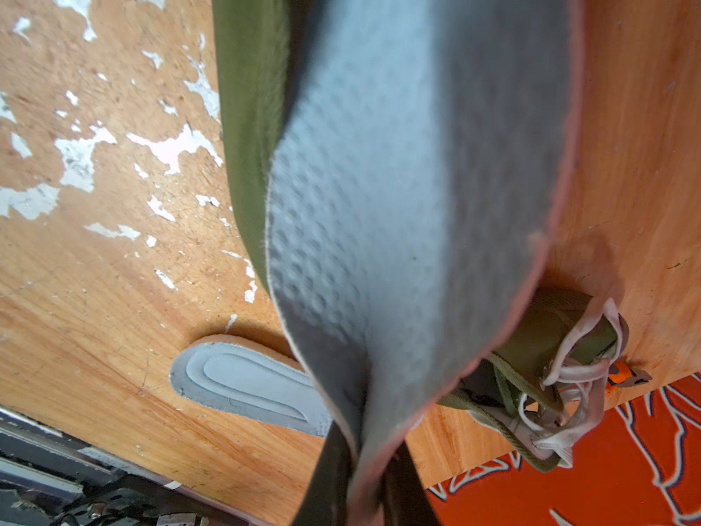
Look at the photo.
Do you think the surface at (19, 122) or the surface at (178, 318) is closer to the camera? Return JSON.
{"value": "surface at (19, 122)"}
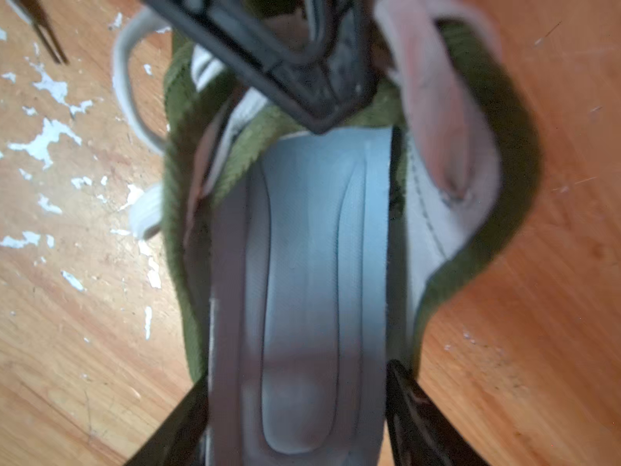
Do you think the surface at (88, 242) or the tongue at pixel (260, 150) is closer to the camera? Return JSON.
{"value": "tongue at pixel (260, 150)"}
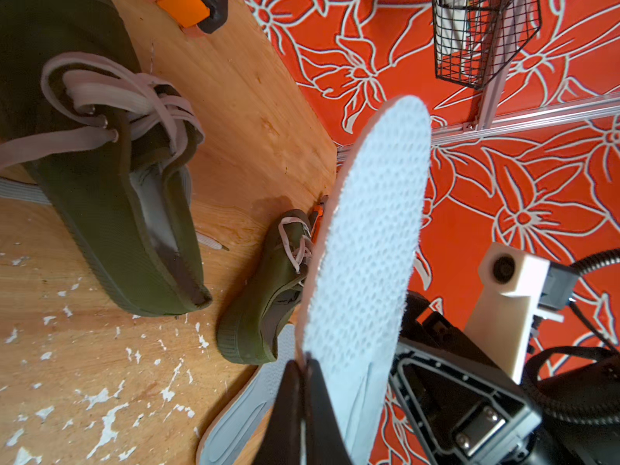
Do you think the green shoe at pixel (95, 181) or the light-blue insole at pixel (368, 242) is closer to the camera? Return JSON.
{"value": "light-blue insole"}
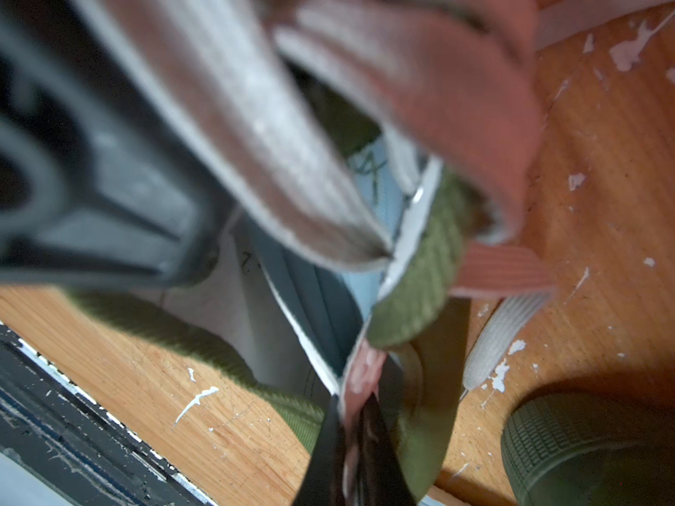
Do you think the surface at (568, 114) or the surface at (359, 477) is closer to the camera? Return JSON.
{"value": "surface at (359, 477)"}
